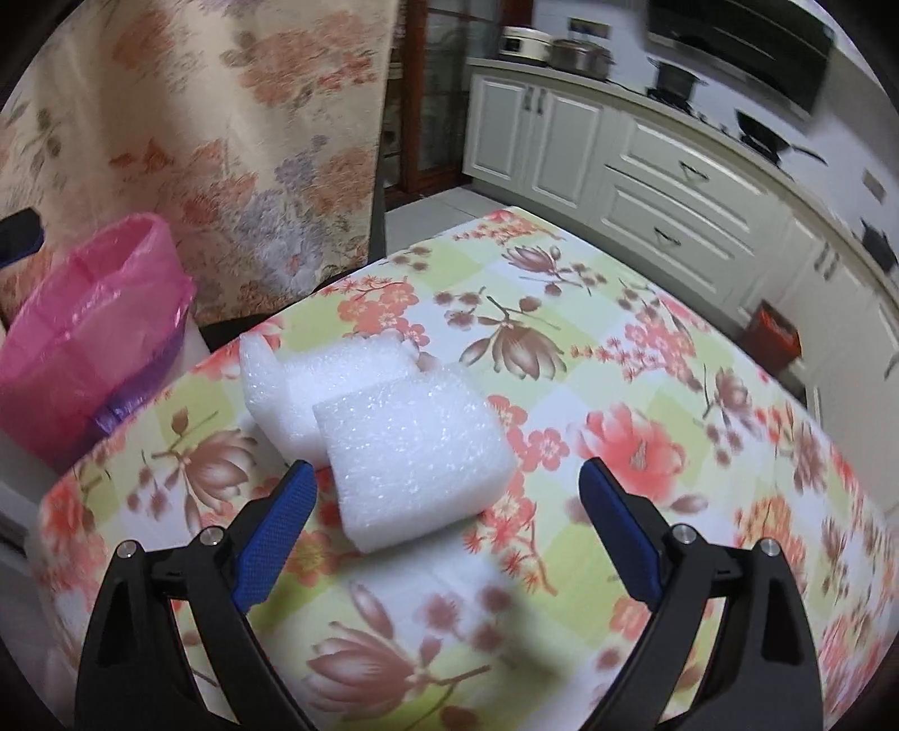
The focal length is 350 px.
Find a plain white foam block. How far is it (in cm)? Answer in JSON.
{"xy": [420, 452], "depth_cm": 11.4}
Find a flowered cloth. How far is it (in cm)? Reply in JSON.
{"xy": [504, 620], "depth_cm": 12.6}
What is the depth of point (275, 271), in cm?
43.1
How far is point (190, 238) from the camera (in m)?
0.310
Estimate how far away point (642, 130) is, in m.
0.958
